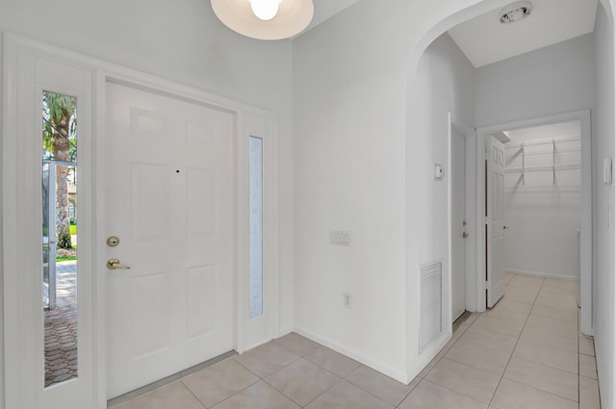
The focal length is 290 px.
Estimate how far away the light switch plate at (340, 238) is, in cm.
243.6
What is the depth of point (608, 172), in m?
1.514
